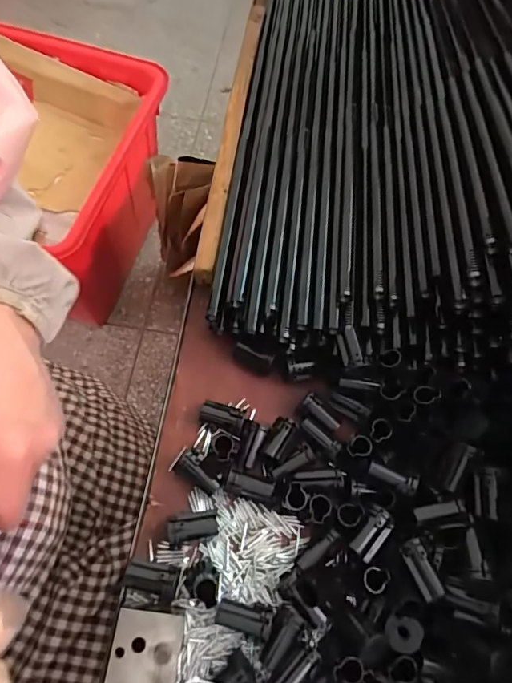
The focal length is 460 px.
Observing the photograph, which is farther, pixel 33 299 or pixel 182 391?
pixel 182 391

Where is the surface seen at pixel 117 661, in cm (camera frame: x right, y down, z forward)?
(-8.1, 18.6, 26.5)

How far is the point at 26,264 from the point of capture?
0.262 m

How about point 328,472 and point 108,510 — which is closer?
point 328,472

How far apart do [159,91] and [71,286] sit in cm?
92.7

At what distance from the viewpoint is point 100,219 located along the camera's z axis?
3.096 ft

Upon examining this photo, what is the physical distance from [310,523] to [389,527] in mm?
58

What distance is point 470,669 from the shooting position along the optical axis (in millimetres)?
286

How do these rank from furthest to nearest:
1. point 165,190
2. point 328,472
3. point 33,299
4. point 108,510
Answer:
point 165,190
point 108,510
point 328,472
point 33,299

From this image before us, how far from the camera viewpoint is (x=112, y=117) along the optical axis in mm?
1112

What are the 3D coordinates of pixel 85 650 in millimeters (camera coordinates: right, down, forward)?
(-144, 261, 386)

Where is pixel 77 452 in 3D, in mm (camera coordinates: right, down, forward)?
(-174, 108, 444)

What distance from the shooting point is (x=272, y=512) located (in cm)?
34.0

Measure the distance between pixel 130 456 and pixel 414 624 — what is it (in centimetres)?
31.1

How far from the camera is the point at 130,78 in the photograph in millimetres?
1057

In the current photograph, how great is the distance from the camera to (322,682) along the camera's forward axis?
0.279m

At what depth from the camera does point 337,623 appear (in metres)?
0.314

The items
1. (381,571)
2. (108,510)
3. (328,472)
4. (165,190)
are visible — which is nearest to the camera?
(381,571)

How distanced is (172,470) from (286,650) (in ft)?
0.460

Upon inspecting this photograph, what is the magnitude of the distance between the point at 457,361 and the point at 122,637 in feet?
0.968

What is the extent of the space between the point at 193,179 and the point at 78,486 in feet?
1.996

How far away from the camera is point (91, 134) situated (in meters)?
1.161

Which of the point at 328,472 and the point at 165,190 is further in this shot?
the point at 165,190
